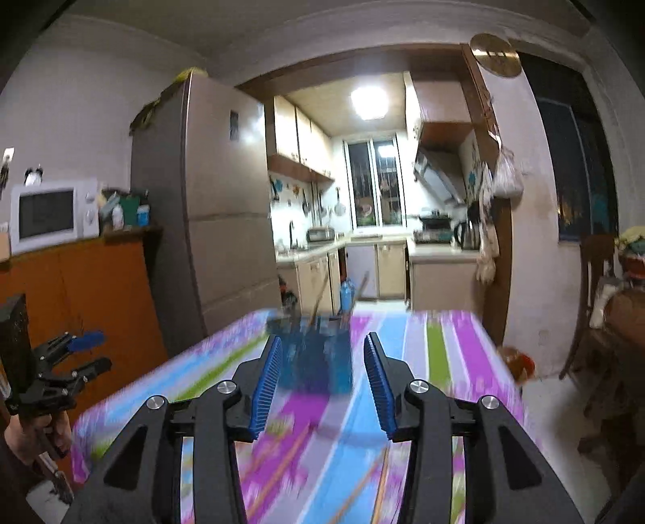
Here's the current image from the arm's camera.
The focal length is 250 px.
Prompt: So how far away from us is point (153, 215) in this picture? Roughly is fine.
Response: Estimated at 95 cm.

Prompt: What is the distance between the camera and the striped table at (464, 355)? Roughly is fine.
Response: About 46 cm.

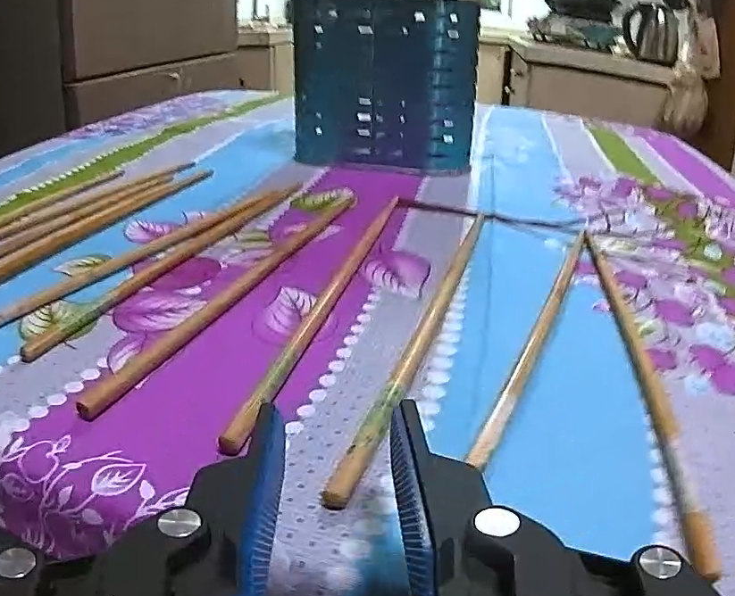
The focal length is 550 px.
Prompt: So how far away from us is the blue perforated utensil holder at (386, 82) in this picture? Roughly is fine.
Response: Estimated at 39 cm.

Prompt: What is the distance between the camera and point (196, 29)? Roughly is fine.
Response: About 106 cm.

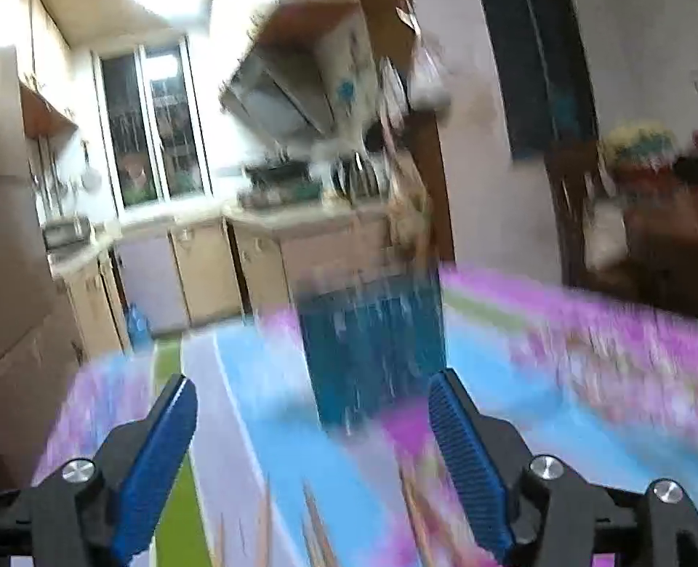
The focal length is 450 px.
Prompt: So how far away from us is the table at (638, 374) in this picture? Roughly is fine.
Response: Estimated at 41 cm.

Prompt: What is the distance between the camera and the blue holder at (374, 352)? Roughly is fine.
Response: About 40 cm.

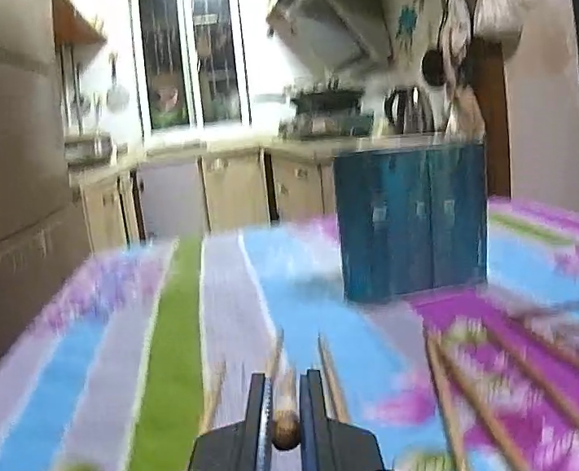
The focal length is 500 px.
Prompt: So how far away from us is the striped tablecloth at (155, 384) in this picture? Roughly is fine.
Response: Estimated at 36 cm.

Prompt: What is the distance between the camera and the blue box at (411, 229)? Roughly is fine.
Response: About 42 cm.

